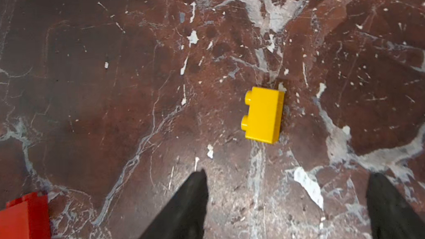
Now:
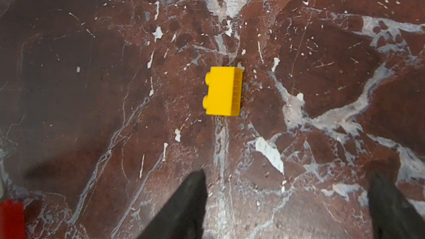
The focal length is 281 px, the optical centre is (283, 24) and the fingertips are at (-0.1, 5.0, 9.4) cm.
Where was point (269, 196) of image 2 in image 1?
[306, 231]
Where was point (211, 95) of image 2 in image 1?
[251, 117]
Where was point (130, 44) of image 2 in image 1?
[162, 46]
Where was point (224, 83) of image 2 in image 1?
[267, 108]
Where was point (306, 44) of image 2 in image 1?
[357, 73]
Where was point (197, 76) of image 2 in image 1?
[234, 91]
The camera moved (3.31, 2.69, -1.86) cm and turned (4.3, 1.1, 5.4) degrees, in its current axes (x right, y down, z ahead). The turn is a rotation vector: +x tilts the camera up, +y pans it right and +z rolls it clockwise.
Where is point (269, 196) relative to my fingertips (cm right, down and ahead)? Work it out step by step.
Match in image 1: (306, 231)
Lens distortion: small
Corrected for the turn = (306, 231) rotated by (-4.3, -1.1, -5.4) degrees = (323, 262)
Parallax in y = 262 − 196 = 66 px
Pixels from centre = 262 − 24 = 238 px
Depth = (focal length × move down − pixels from centre × move ahead) ÷ parallax = (281 × 2.69 − 238 × (-1.86)) ÷ 66 = (755.89 − (-442.68)) ÷ 66 = 1198.57 ÷ 66 = 18.2 cm
Right of the camera ≈ -0.9 cm
Down from the camera ≈ 10.5 cm
Offset = (right, down, depth) − fingertips = (-0.9, 10.5, 18.2) − (-0.1, 5.0, 9.4) = (-0.8, 5.5, 8.8) cm
Would closing now pinch that exact spot? no
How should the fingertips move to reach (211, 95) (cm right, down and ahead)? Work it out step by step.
Match in image 1: (251, 117)
Lens distortion: small
Corrected for the turn = (251, 117) rotated by (-4.3, -1.1, -5.4) degrees = (255, 144)
Parallax in y = 144 − 95 = 49 px
Pixels from centre = 144 − 24 = 120 px
Depth = (focal length × move down − pixels from centre × move ahead) ÷ parallax = (281 × 2.69 − 120 × (-1.86)) ÷ 49 = (755.89 − (-223.2)) ÷ 49 = 979.09 ÷ 49 = 20.0 cm
Right of the camera ≈ -5.2 cm
Down from the camera ≈ 4.7 cm
Offset = (right, down, depth) − fingertips = (-5.2, 4.7, 20.0) − (-0.1, 5.0, 9.4) = (-5.1, -0.3, 10.6) cm
Would closing now pinch that exact spot? no
